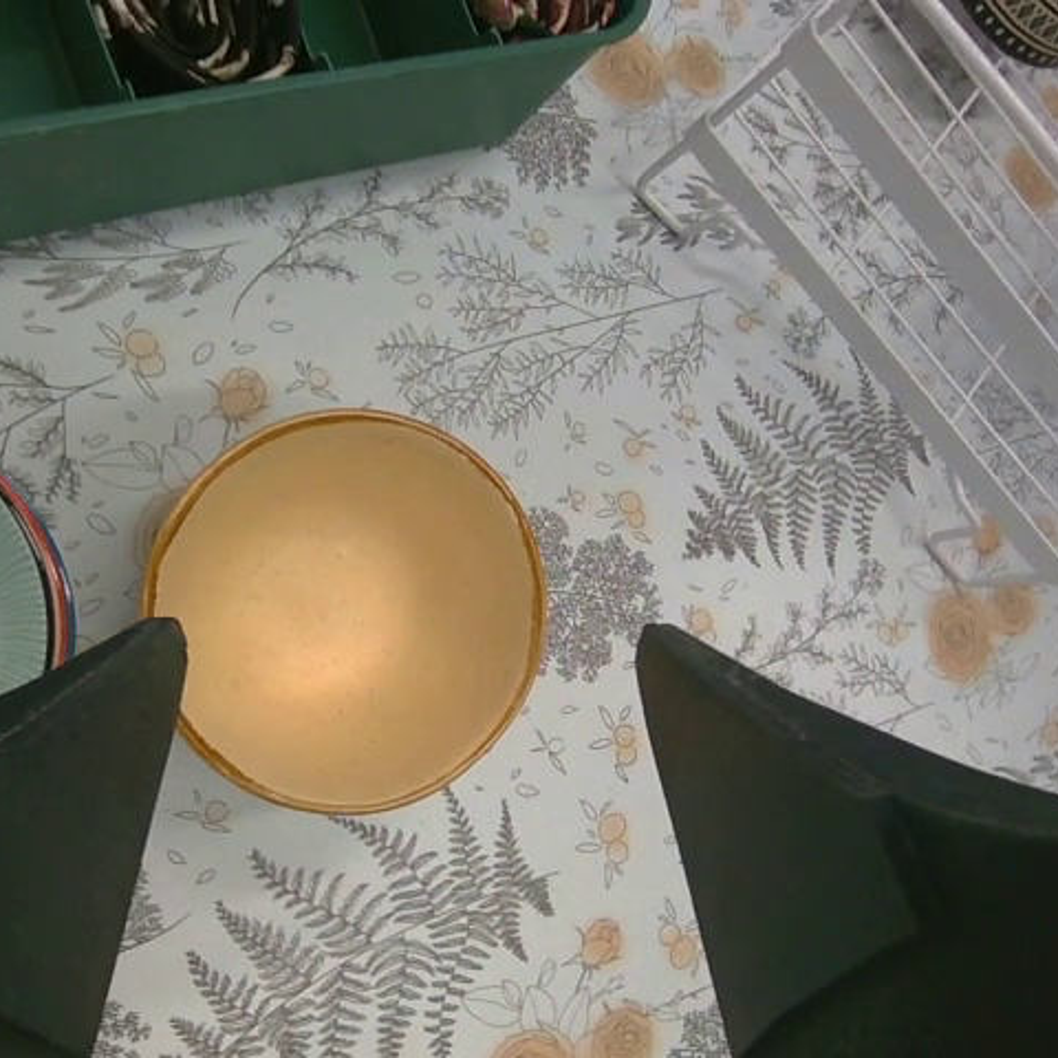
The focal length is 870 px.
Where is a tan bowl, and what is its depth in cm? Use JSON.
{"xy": [349, 574], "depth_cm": 25.8}
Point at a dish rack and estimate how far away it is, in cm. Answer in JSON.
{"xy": [990, 177], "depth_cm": 46.2}
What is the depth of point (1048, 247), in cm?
47.2
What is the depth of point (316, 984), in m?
0.30
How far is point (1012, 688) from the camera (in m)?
0.43
